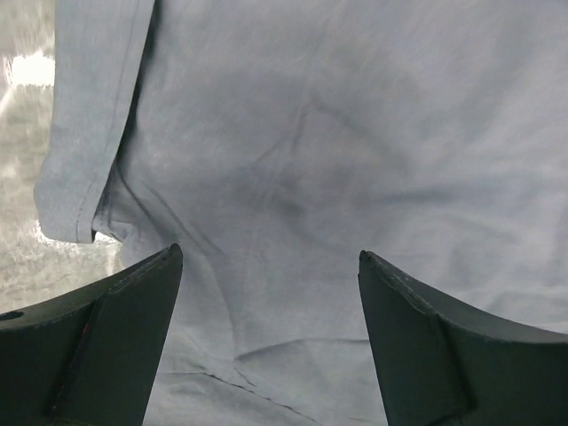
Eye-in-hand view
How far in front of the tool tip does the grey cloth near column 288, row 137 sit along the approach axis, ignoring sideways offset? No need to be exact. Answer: 3 inches.
